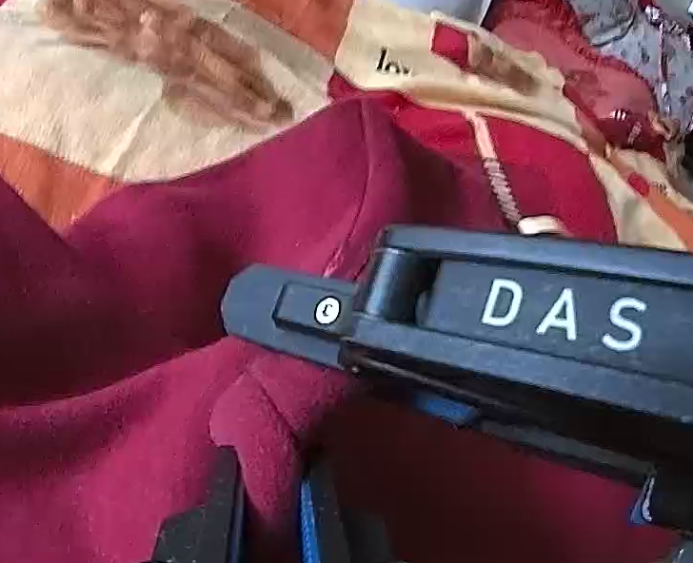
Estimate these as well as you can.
Given 1 m, is the spot at (348, 55) nearer the camera than that?
yes

Could you figure out which of the spot at (18, 368) and the spot at (35, 61) is farther away?
the spot at (35, 61)

The spot at (606, 91) and the spot at (18, 368): distance?
about 0.935 m

Find the distance between the spot at (299, 109) and the camera.
about 0.385 m

Say whether the spot at (105, 309) sits closer to the lens than the spot at (606, 91) does.
yes

How far is the spot at (457, 253) from me, looking through this camera?
about 0.071 m

If you stretched a string from the spot at (457, 253) straight to the spot at (348, 55), how long would it be?
about 0.480 m

